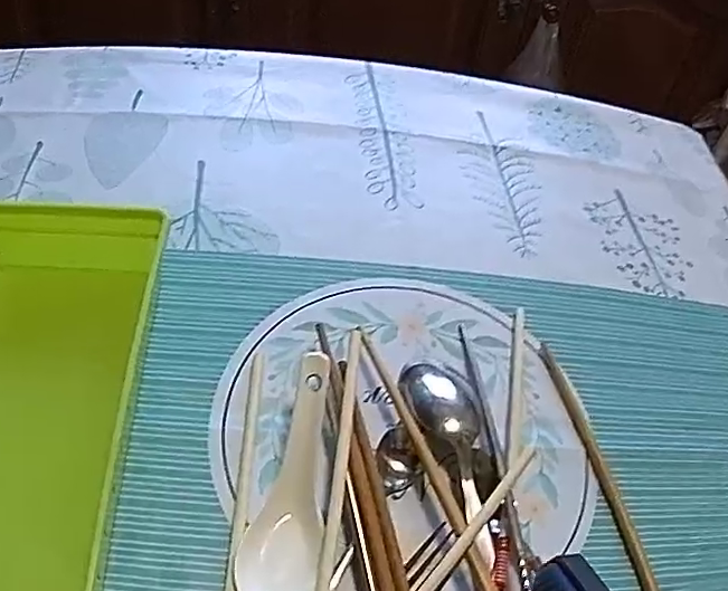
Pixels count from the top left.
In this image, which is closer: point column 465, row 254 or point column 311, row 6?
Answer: Point column 465, row 254
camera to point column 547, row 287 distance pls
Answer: 42.8 centimetres
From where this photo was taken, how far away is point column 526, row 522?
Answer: 32.3 centimetres
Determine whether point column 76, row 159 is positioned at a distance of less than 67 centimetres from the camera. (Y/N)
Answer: Y
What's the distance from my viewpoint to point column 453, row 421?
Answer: 33.9 centimetres
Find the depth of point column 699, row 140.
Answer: 60.1 centimetres
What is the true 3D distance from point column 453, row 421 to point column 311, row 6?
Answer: 65.5 centimetres
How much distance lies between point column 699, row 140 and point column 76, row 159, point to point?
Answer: 54.9 centimetres
